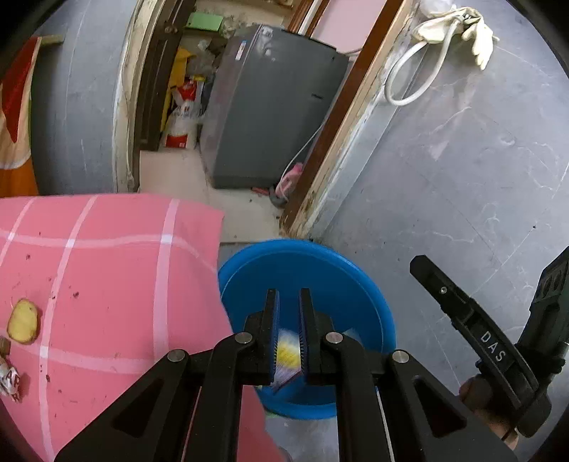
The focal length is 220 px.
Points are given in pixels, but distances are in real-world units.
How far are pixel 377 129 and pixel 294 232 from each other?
1.836 feet

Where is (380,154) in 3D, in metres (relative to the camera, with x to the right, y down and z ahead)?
(0.343, -0.307, 0.695)

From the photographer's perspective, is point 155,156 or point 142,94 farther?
point 155,156

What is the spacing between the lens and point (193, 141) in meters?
1.277

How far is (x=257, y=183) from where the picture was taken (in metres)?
1.144

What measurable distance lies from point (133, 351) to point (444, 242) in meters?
0.687

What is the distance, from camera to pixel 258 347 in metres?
0.074

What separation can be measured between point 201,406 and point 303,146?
1.098 metres

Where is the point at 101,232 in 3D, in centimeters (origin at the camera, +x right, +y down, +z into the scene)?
(-17.3, -0.6, 15.0)

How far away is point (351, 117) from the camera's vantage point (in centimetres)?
63.5

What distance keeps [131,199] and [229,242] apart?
2.220 feet

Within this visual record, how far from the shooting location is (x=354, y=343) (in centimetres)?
7.2

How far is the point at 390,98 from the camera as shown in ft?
1.562

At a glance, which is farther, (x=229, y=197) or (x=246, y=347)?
(x=229, y=197)

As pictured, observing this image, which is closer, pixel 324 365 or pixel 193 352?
pixel 324 365

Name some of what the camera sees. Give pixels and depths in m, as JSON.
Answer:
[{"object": "pink checked cloth", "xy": [107, 267], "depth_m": 0.132}, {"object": "grey floor", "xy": [462, 178], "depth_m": 0.439}]

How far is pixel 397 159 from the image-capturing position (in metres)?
0.635

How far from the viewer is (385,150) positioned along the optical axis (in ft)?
2.218
